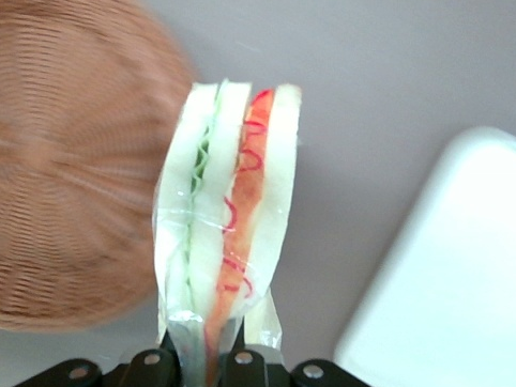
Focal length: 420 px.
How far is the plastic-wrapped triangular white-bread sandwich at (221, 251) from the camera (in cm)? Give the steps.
True span ~ 4.3 cm
Edges: (156, 243), (278, 259)
Span in pixels = sqrt((278 - 156)**2 + (259 - 243)**2) = 123 px
Depth = focal length * true span / span in pixels = 420 * 4.3 / 123 = 14.7 cm
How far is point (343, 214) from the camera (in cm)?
36.8
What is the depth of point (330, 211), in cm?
36.8
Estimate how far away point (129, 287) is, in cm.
34.5
